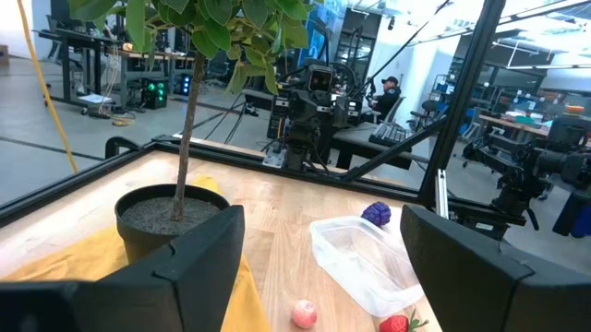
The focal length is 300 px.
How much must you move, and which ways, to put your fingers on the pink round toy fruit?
left 3mm, down 209mm, forward 159mm
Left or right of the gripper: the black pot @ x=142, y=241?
left
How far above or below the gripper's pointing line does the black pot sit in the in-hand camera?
down 105mm
